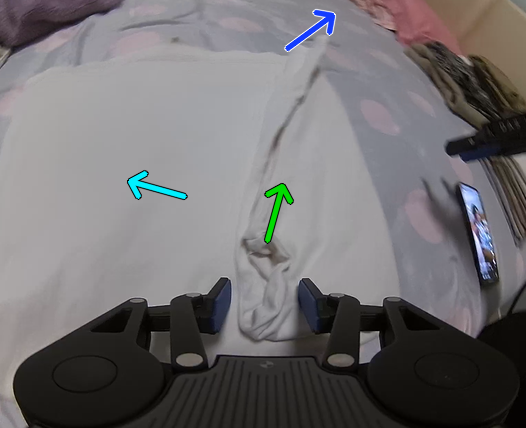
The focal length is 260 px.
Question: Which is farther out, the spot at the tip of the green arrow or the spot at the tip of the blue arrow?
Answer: The spot at the tip of the blue arrow

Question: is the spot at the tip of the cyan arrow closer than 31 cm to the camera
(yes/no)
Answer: Yes

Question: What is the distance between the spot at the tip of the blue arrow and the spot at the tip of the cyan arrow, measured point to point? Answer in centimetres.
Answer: 69.3 cm

